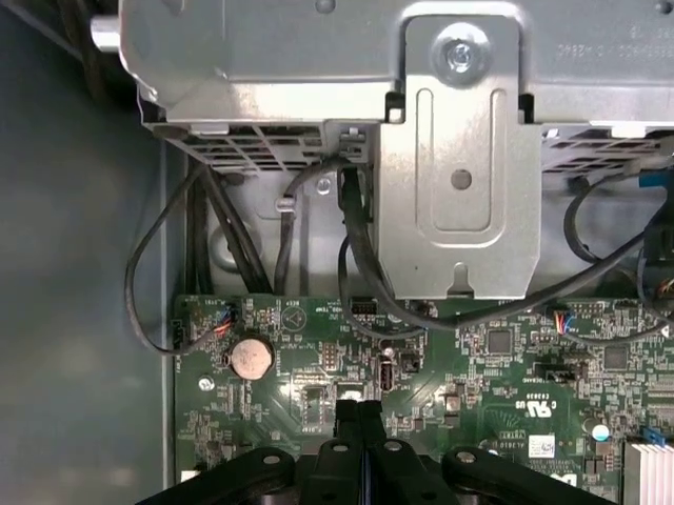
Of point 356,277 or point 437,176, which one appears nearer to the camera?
point 437,176

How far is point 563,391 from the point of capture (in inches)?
8.14

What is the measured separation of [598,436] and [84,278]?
0.233m

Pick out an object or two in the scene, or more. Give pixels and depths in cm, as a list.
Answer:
- green motherboard (495, 368): 20.7 cm
- coin battery (251, 359): 20.2 cm

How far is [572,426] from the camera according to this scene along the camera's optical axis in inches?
8.15

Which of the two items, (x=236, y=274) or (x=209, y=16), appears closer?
(x=209, y=16)

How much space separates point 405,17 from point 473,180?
0.052 meters

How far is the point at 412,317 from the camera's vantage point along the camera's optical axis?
15.9 cm

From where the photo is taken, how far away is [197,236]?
22.0cm

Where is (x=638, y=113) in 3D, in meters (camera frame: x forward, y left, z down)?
(0.126, -0.092, -0.044)

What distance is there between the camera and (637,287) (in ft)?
0.650

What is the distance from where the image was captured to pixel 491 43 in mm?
122

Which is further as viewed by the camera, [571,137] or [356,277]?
[356,277]

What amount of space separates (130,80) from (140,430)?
0.466ft

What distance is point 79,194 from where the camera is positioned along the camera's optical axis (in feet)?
0.446

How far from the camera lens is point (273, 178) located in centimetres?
22.2

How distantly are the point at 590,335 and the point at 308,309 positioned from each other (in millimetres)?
141

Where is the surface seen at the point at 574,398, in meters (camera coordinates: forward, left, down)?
(0.207, -0.120, 0.071)
